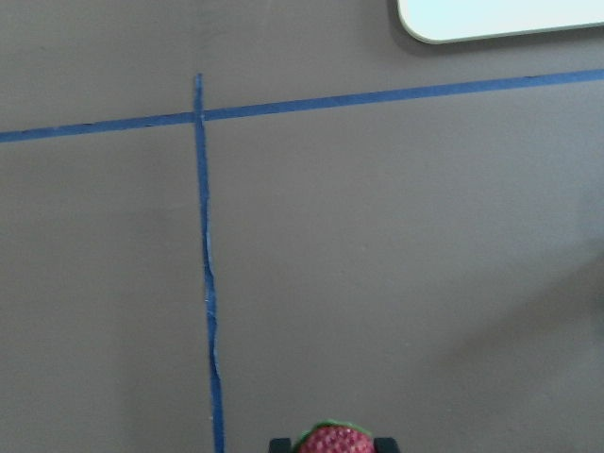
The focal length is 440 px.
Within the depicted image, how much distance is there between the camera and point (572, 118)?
0.379 m

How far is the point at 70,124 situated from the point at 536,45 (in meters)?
0.417

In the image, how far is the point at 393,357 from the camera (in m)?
0.374

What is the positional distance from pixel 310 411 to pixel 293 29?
33.2 cm

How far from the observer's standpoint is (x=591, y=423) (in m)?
0.365

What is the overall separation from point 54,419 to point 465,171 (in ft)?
1.365

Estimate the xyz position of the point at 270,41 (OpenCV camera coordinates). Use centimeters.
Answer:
(-2.8, -16.7, 38.9)

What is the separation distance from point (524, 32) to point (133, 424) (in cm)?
47.8

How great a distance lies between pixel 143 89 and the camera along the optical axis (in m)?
0.390

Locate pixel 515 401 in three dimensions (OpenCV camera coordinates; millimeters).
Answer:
(179, 145, 368)

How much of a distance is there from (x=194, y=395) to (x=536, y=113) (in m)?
0.382

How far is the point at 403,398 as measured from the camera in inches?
14.61

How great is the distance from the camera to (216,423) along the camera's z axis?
37.4cm

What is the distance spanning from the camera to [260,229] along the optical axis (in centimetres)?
38.1

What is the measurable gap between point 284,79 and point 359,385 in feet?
0.895

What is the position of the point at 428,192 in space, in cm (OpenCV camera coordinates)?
(10.9, -3.2, 38.0)

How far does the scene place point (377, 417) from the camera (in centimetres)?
37.1

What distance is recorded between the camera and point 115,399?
0.378 m
